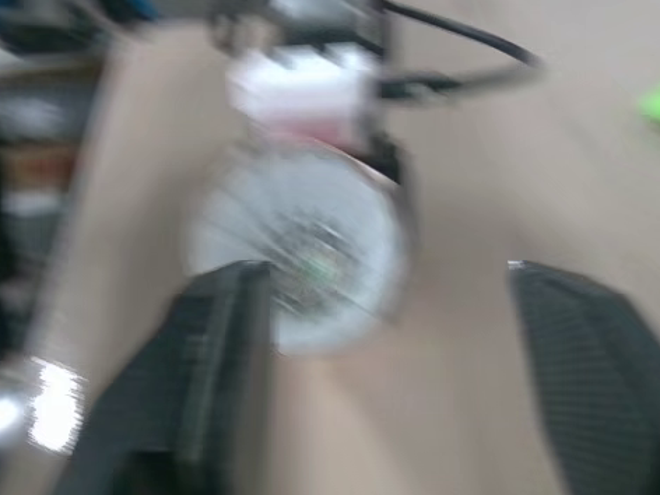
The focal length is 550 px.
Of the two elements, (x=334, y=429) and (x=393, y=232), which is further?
(x=334, y=429)

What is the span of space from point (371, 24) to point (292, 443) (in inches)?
7.94

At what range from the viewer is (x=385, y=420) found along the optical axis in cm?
26.7

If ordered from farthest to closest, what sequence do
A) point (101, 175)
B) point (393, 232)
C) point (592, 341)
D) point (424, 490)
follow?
point (101, 175), point (424, 490), point (393, 232), point (592, 341)

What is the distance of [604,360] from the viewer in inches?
2.73

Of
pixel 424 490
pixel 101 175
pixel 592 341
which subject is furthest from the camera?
pixel 101 175

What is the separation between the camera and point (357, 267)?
0.581 feet

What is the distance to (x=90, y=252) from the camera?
36.4cm

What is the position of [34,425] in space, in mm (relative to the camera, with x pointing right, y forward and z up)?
(-151, 285, -91)

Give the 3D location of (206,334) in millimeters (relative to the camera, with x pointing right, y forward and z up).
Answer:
(-16, 71, -11)

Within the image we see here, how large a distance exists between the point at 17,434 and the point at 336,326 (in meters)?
0.204

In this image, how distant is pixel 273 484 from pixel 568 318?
0.679 ft

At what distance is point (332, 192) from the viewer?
0.177 meters

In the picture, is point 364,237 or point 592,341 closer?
point 592,341

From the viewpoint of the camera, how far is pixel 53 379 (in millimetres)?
302

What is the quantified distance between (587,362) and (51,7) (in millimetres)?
362

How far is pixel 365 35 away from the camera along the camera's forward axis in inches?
9.94

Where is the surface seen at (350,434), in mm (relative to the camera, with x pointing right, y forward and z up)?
(10, 265, -89)

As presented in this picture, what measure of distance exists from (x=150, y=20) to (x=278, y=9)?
0.102m

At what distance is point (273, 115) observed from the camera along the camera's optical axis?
0.641 feet

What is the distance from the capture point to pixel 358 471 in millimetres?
251

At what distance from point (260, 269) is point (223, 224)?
96 mm

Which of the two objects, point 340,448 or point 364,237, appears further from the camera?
point 340,448
